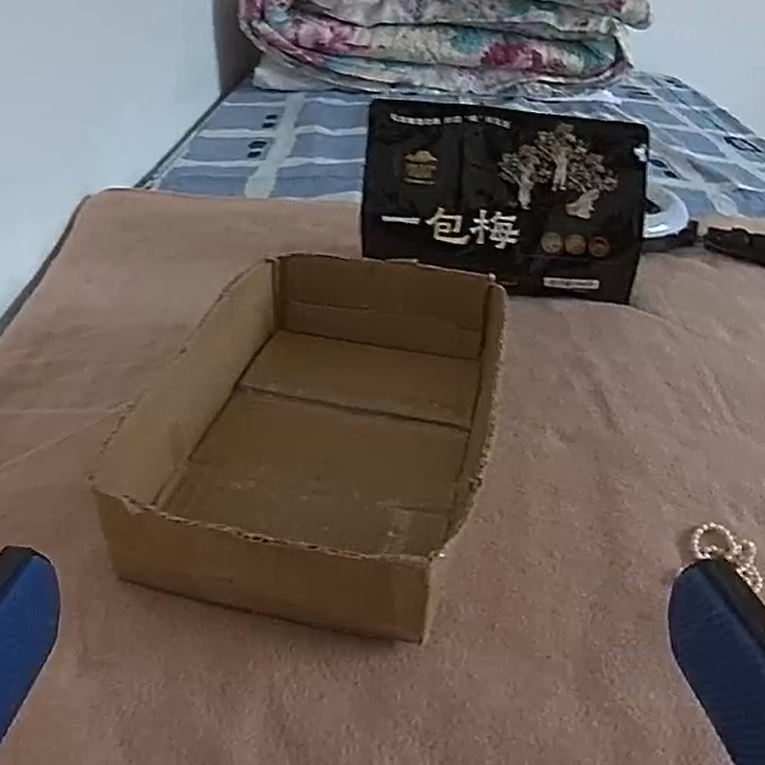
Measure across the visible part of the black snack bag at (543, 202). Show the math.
Actual span ≈ 23.3 cm
Edge pixels: (363, 184), (642, 212)
Span in the image = √((642 - 363)² + (212 - 184)²) = 280 px
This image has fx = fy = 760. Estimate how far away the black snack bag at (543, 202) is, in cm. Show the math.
Distance from the camera = focal length · actual span / span in the image = 760 · 23.3 / 280 = 63.2 cm
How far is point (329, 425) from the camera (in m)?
0.457
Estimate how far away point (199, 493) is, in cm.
40.1
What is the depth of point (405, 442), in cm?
44.5
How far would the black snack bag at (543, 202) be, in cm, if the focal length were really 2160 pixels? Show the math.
Distance from the camera = focal length · actual span / span in the image = 2160 · 23.3 / 280 = 179.7 cm
